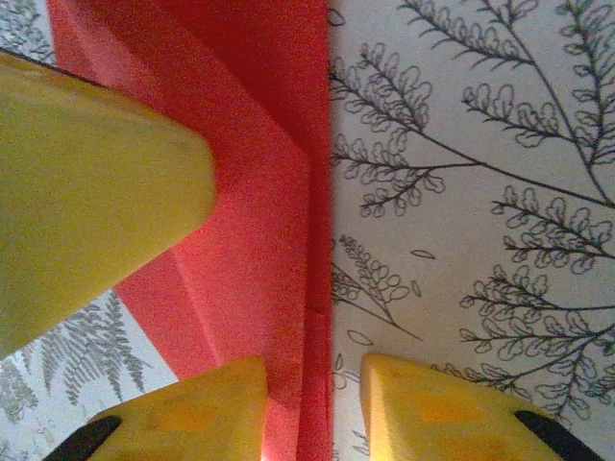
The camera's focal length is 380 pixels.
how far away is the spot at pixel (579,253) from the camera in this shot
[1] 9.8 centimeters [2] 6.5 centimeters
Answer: [2]
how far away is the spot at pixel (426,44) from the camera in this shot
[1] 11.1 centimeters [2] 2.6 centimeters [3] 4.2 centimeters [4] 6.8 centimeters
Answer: [4]
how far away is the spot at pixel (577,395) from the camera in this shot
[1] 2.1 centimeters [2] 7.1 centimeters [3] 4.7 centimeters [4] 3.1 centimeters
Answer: [2]
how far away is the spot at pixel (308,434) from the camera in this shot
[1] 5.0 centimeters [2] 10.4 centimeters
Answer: [2]
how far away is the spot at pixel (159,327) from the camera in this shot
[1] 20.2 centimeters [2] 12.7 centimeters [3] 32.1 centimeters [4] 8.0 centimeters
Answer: [2]
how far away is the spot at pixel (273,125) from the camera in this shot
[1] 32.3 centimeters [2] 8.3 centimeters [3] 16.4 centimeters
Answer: [2]
